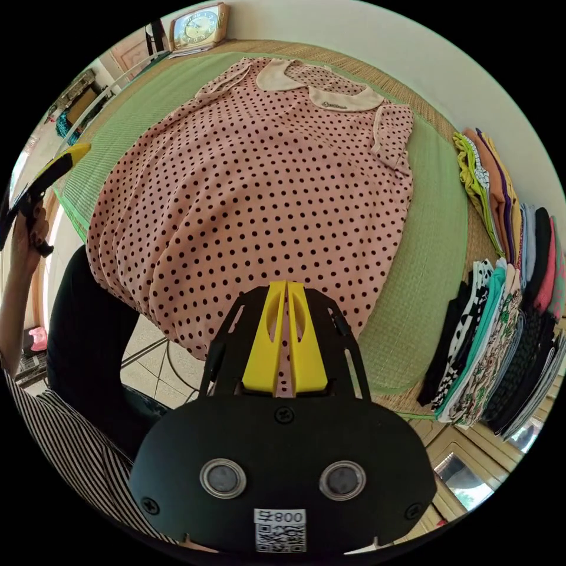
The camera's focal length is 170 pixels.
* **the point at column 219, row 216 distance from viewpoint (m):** 0.19
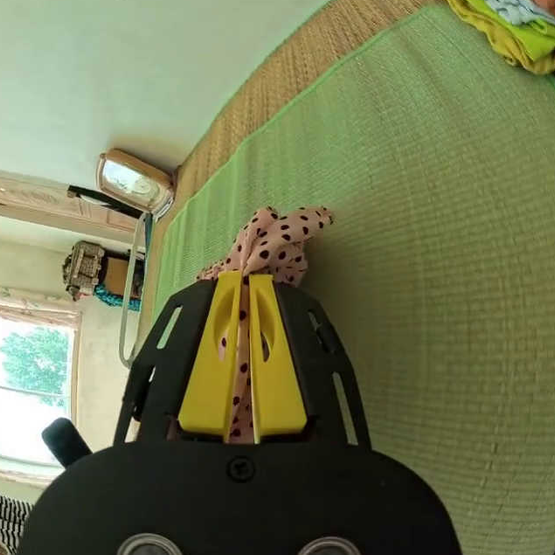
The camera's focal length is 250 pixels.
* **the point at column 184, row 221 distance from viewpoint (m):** 0.73
